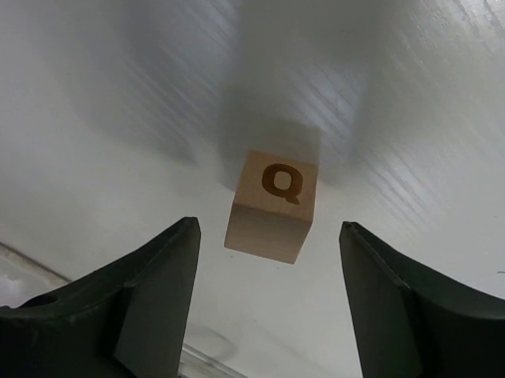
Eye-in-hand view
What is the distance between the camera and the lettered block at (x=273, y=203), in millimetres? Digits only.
144
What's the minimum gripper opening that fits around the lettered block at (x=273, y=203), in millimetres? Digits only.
30
